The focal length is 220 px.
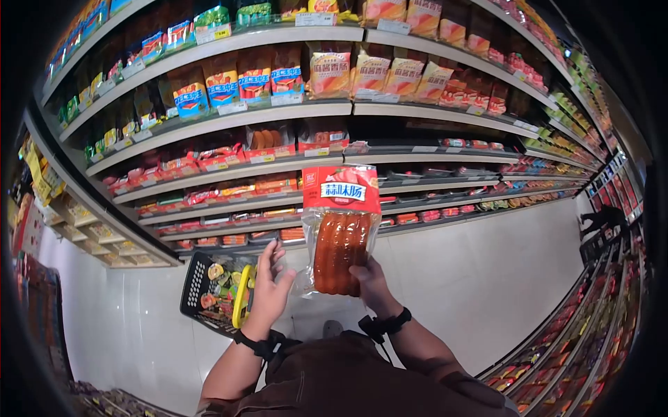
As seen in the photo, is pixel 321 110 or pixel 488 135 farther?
pixel 488 135

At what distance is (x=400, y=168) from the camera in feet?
3.315

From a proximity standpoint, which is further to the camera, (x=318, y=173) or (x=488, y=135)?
(x=488, y=135)

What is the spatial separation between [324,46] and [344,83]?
0.132 metres

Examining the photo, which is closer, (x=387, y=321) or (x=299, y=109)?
(x=387, y=321)

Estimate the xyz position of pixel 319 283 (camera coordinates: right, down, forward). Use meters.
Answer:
(-0.028, 0.140, 0.411)

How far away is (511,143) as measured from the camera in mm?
960

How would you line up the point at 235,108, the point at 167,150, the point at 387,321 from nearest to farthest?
the point at 387,321
the point at 235,108
the point at 167,150

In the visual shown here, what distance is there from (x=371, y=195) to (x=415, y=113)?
57.8 centimetres

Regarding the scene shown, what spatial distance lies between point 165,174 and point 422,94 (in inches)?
38.31

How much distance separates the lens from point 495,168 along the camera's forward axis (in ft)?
3.526

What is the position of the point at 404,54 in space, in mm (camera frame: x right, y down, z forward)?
(199, -443, 454)

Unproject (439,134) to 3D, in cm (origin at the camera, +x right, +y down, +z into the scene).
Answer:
(51.5, -38.6, 90.5)

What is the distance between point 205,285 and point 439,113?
1462mm

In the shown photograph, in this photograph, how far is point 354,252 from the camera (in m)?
0.405

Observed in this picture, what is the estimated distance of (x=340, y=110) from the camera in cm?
59.3

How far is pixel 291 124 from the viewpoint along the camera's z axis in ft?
2.244

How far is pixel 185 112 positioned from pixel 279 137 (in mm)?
341

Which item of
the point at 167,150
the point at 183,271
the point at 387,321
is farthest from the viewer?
the point at 183,271

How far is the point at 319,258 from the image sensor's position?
415 millimetres

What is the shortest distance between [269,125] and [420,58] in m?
0.514

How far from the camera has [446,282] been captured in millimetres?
1461

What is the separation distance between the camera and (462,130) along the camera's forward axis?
2.963 feet
